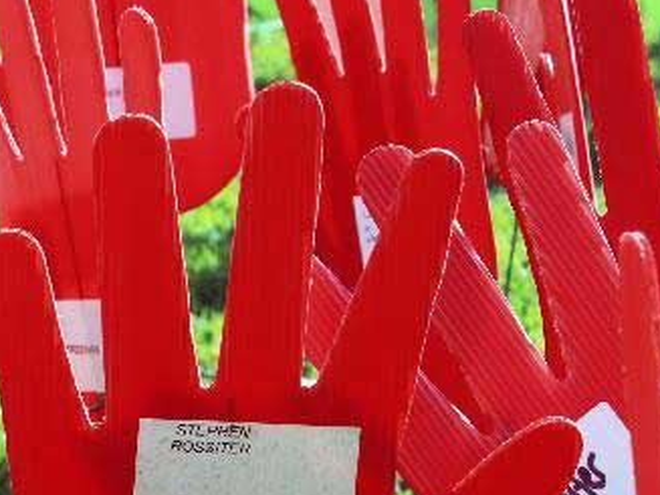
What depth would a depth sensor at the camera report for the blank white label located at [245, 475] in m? 1.45
